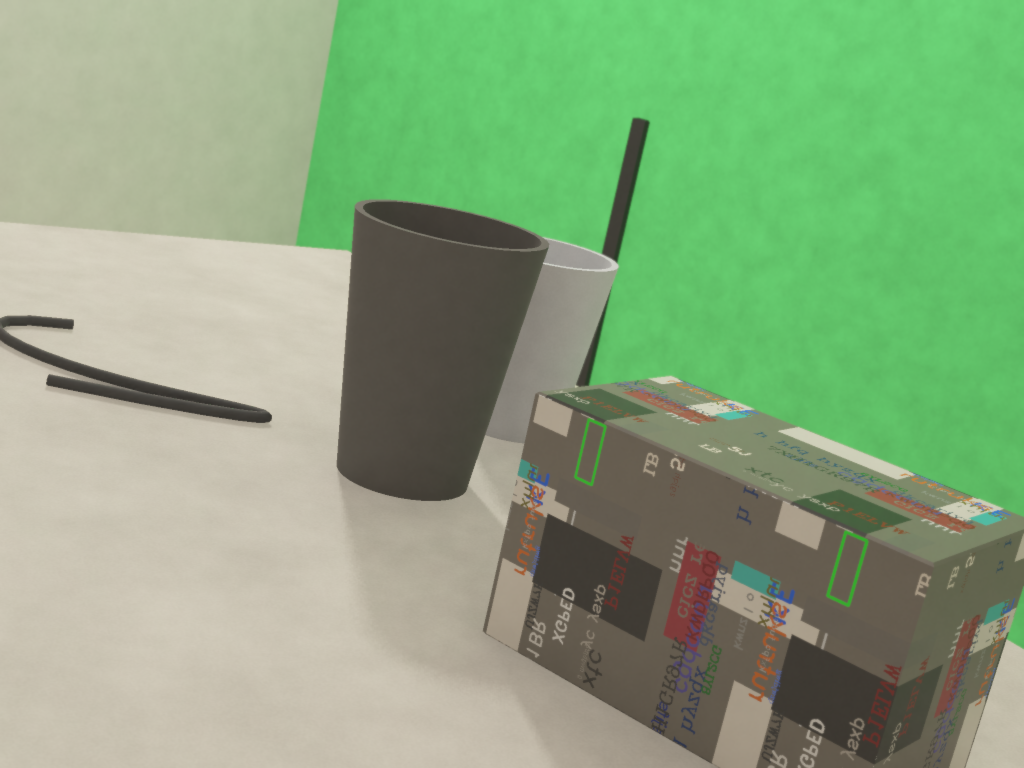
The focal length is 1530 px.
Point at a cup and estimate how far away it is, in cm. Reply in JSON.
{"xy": [428, 342], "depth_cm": 55.0}
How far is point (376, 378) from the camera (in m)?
0.56
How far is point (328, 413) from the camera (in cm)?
65.4
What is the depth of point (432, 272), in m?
0.54
